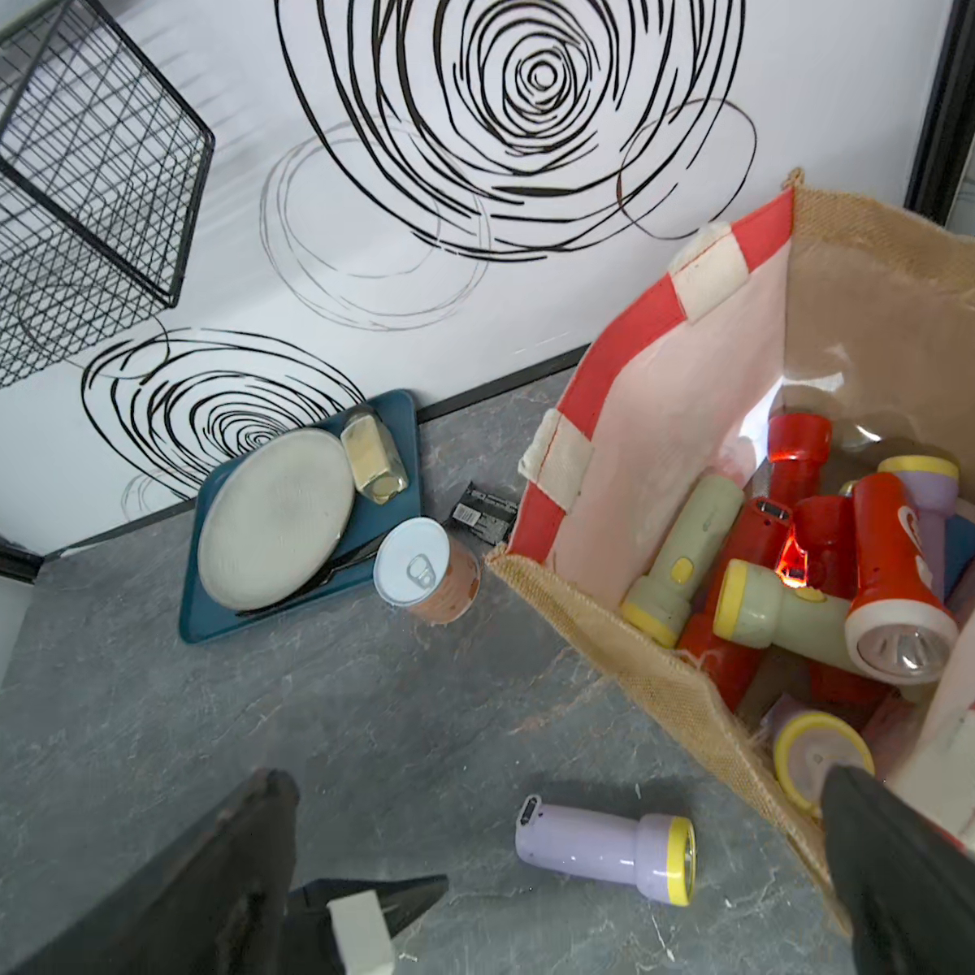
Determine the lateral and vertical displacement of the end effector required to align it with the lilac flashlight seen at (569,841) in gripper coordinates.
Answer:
0.4 centimeters right, then 28.0 centimeters down
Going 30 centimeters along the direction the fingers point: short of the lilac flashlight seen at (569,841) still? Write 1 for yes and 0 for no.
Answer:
0
